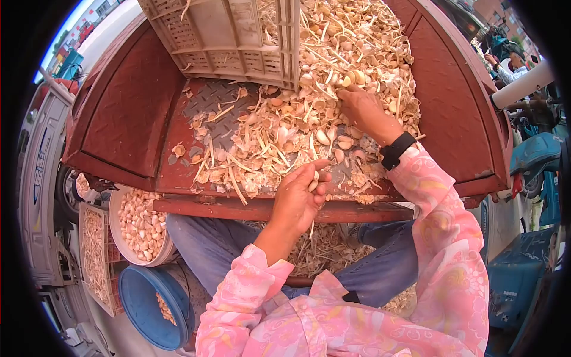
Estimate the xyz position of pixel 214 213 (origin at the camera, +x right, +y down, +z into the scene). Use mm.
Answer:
(-152, 57, 322)

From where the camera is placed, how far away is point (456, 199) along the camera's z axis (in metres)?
0.186

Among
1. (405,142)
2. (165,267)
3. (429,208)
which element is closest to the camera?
(429,208)

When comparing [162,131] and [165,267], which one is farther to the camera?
[165,267]

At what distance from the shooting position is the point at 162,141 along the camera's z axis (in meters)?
0.322

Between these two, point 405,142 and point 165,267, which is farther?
point 165,267

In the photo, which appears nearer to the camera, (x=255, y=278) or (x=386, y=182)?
(x=255, y=278)

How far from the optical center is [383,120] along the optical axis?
0.874 ft

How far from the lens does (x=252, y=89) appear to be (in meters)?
0.380

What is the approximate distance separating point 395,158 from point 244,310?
1.106 feet

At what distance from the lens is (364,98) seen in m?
0.284

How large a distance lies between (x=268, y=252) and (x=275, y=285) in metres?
0.063

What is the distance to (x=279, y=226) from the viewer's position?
24.1cm

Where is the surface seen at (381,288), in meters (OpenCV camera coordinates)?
(0.182, 0.219, 0.304)

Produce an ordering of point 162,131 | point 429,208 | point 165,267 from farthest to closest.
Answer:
point 165,267, point 162,131, point 429,208

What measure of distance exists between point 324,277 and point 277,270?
0.218 metres

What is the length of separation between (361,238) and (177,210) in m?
0.571

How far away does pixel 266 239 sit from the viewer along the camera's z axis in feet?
0.788

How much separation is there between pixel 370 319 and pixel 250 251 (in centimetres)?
19.2

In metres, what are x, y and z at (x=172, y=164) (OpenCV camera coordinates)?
(-0.260, -0.040, 0.329)

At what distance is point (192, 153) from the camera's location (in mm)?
338

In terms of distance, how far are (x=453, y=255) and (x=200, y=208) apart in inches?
16.69

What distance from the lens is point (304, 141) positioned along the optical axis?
0.350m
